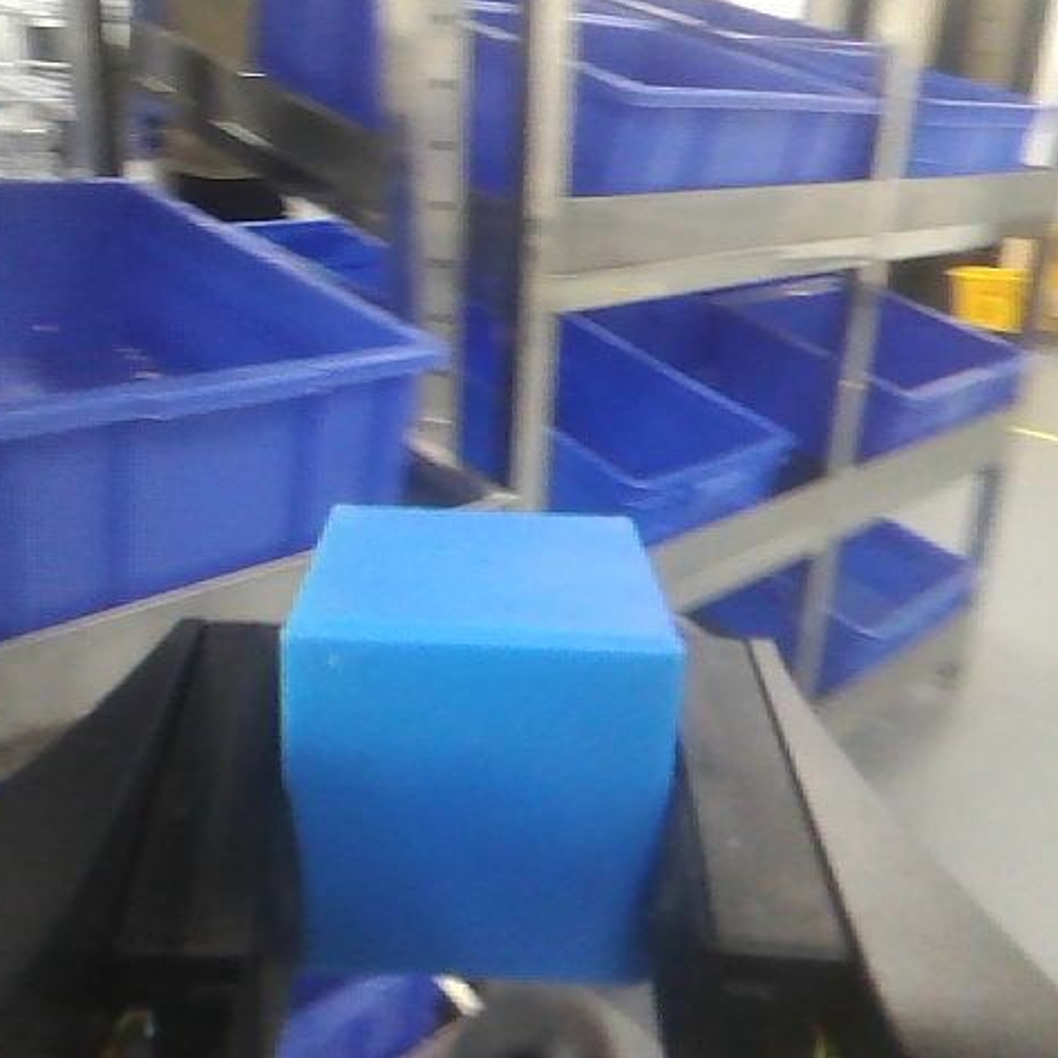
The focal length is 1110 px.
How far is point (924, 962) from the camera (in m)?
0.068
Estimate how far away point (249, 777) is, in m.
0.088
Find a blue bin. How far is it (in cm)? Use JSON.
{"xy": [115, 403], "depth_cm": 63.2}
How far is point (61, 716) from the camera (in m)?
0.706
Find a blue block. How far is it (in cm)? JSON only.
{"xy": [482, 690], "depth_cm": 8.8}
